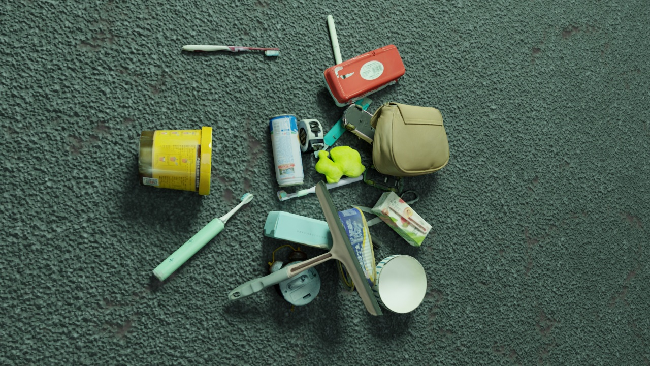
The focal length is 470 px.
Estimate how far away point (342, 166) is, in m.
0.93
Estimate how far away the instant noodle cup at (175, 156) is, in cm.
79.5
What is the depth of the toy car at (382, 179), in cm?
98.4
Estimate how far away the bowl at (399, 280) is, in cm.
95.7
